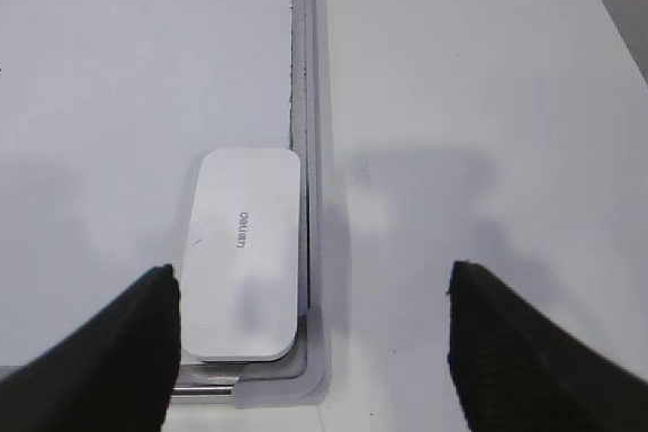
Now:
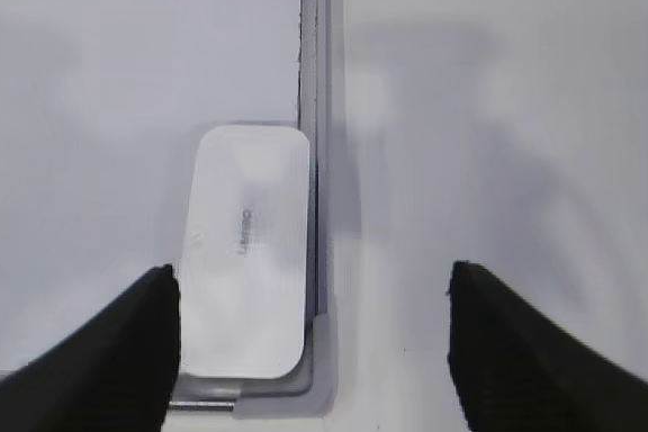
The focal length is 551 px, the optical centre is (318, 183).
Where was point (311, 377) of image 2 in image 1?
[304, 363]
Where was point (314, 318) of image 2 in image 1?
[307, 311]
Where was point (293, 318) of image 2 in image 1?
[286, 302]
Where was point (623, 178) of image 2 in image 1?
[585, 190]
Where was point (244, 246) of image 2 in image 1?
[241, 241]
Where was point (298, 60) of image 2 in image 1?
[290, 100]
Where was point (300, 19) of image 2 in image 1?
[291, 68]
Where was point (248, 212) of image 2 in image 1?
[245, 213]
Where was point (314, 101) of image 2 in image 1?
[304, 132]
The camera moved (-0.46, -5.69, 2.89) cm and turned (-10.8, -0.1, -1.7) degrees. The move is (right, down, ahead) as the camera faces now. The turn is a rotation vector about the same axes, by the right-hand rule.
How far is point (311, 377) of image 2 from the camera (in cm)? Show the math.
In image 1: (304, 363)
Lens distortion: small
Without the rotation = (304, 363) rotated by (10.8, 0.1, 1.7) degrees = (302, 253)
Shift in y = 253 - 377 = -124 px
Pixels from centre = 253 - 183 = 70 px
Depth = (focal length * move down - pixels from centre * move ahead) / shift = (551 * (-5.69) - 70 * 2.89) / (-124) = (-3135.19 - 202.3) / (-124) = -3337.49 / (-124) = 26.9 cm
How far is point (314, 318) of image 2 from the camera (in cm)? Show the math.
In image 1: (307, 311)
Lens distortion: small
Without the rotation = (307, 311) rotated by (10.8, 0.1, 1.7) degrees = (306, 205)
Shift in y = 205 - 318 = -113 px
Pixels from centre = 205 - 183 = 22 px
Depth = (focal length * move down - pixels from centre * move ahead) / shift = (551 * (-5.69) - 22 * 2.89) / (-113) = (-3135.19 - 63.58) / (-113) = -3198.77 / (-113) = 28.3 cm
